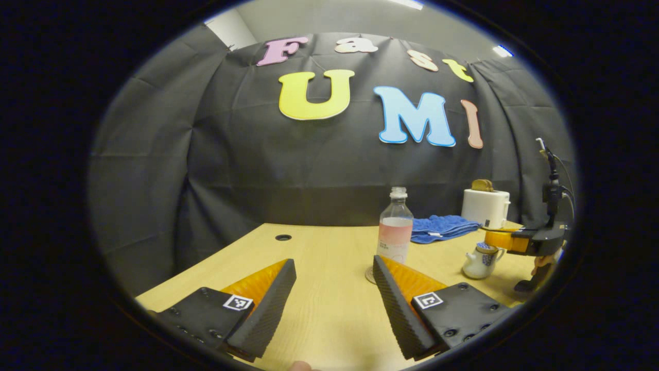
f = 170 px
**Is point (287, 137) more in the foreground than point (394, 294)? (Y/N)**
N

**From point (205, 134), how far is point (236, 146)?**
26.5 centimeters

**If you stretched a string from point (240, 189) straight to point (287, 137), how long would it be?**
33.3 centimeters

**Tell me how far into the scene point (196, 208) sits, measured from the camera.**
66.2 centimeters

